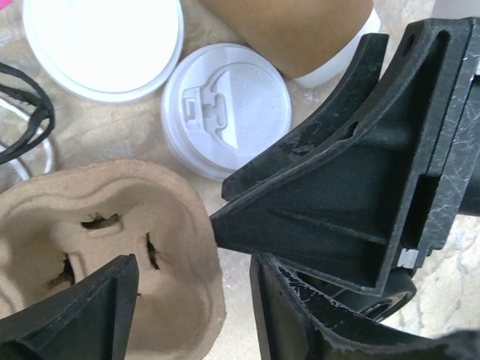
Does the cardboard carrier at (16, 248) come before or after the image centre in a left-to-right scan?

before

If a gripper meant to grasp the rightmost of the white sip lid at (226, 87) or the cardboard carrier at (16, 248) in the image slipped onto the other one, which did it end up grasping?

the cardboard carrier

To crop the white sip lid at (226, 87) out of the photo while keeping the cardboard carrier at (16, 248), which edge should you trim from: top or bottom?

top

